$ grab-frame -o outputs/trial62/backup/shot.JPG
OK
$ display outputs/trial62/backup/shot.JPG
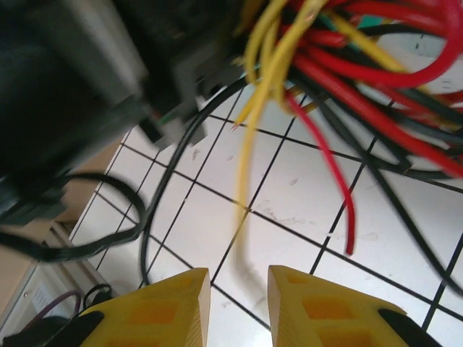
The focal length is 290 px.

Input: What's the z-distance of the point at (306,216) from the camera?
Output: 31.3 cm
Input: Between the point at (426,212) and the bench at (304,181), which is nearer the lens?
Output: the point at (426,212)
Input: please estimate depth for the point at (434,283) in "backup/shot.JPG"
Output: 23.9 cm
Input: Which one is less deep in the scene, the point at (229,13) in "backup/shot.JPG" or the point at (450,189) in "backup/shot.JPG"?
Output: the point at (229,13) in "backup/shot.JPG"
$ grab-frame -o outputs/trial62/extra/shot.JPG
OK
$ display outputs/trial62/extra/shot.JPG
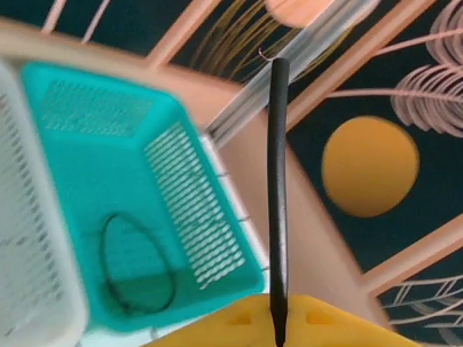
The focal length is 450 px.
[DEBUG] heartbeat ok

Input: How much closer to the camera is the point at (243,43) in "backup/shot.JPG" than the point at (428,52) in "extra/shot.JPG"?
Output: 63.5 cm
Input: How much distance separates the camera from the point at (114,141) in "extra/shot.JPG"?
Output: 72.8 cm
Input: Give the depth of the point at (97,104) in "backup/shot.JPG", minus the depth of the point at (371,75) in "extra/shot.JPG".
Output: -71.5 cm
